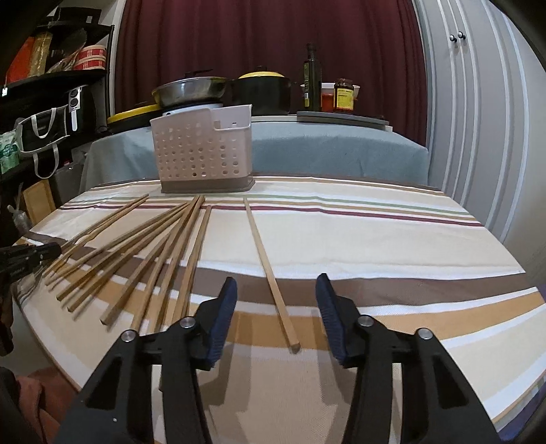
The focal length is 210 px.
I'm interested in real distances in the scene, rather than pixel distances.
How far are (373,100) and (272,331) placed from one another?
1.104 metres

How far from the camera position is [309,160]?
20.44 inches

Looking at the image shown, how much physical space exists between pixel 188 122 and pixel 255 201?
0.573 feet

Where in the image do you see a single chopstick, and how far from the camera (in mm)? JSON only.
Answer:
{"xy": [269, 273], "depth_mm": 167}

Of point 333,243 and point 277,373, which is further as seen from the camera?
point 333,243

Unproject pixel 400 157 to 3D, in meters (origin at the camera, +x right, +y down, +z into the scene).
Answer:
(0.336, -0.195, 0.468)

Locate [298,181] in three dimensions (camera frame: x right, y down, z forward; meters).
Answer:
(0.043, -0.093, 0.386)

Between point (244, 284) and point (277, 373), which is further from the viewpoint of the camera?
point (244, 284)

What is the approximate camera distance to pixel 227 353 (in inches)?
4.19

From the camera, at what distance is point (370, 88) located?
78.3 cm

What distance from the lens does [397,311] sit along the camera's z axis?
12.4cm

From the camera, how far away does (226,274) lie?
168mm

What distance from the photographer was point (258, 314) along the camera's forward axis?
13.3cm

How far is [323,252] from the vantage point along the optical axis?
19.1 centimetres

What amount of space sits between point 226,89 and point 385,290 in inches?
36.18

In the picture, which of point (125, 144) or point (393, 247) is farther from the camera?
point (125, 144)

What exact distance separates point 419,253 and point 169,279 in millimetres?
243

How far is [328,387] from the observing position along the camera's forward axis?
8.6 cm
